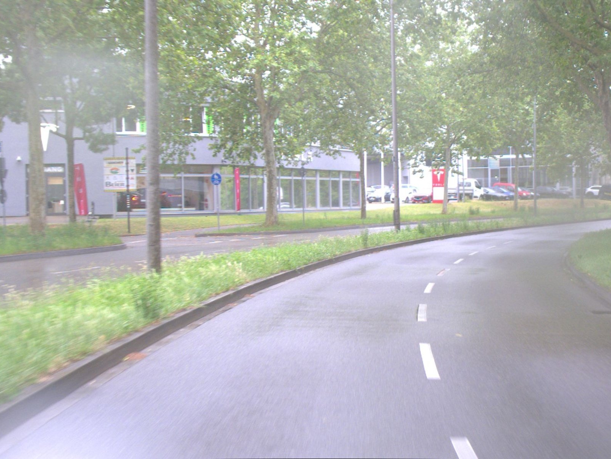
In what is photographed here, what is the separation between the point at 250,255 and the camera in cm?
2690

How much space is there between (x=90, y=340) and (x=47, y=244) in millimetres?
24444

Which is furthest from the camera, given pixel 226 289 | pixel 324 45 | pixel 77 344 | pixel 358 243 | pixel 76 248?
pixel 324 45

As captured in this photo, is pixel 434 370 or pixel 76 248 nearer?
pixel 434 370

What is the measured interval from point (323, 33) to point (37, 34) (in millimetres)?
31500

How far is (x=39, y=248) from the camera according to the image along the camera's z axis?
35.7 metres

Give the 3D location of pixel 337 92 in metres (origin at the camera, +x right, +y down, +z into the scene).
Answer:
(1.69, -7.23, 69.48)

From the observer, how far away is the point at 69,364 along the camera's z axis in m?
10.9

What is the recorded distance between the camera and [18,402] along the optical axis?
29.9 ft

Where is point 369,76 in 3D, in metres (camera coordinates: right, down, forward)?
(3.58, -8.46, 72.87)

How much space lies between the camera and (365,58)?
223 feet

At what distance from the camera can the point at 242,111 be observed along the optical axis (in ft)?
223

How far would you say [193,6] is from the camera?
43.0 metres

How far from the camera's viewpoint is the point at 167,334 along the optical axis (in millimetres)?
14617

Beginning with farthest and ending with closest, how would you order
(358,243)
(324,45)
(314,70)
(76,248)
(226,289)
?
(324,45), (314,70), (358,243), (76,248), (226,289)

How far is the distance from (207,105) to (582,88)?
19527 mm

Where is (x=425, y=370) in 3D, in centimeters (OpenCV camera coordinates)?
(116, 135, 1266)

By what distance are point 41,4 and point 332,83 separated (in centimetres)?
3194

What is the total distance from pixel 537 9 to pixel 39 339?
28.7 metres

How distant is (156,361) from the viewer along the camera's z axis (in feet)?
42.5

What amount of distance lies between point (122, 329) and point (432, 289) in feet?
40.9

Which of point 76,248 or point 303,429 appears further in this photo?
point 76,248

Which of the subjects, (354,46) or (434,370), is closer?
(434,370)
